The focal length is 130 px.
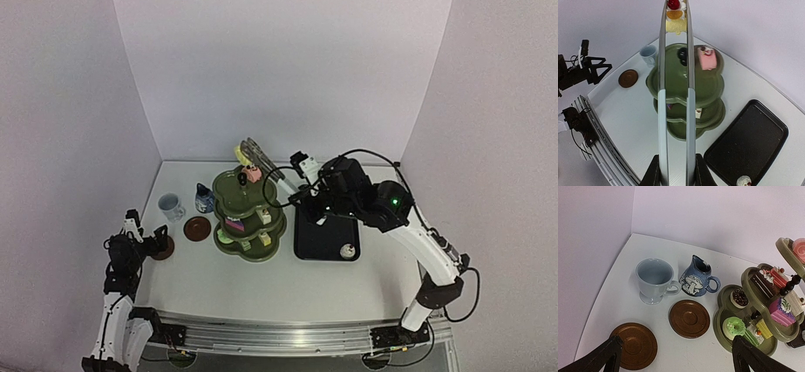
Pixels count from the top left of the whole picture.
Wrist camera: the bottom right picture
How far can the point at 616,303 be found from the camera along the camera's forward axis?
1.024ft

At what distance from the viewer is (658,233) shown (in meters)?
0.577

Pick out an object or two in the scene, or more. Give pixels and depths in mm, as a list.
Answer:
- mug (654,279): 340 mm

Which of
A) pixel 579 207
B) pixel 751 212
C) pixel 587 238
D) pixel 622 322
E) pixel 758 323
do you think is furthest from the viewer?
pixel 751 212

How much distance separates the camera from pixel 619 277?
1.223ft

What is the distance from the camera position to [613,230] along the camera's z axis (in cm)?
35.3

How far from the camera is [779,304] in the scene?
213mm

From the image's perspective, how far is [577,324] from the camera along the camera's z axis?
0.212 meters

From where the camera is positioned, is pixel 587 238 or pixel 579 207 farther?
pixel 587 238

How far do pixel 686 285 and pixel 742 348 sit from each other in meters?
0.306

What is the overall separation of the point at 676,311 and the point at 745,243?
0.496m

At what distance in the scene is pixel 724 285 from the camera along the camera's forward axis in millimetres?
459

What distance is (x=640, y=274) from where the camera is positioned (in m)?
0.297

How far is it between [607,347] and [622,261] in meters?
0.391

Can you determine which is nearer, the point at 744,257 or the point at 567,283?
the point at 567,283

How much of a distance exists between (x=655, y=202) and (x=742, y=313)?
1.718 ft

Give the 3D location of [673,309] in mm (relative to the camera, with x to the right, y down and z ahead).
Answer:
(-11, 84, 333)

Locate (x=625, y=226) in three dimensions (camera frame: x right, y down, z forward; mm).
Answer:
(-205, -198, 467)
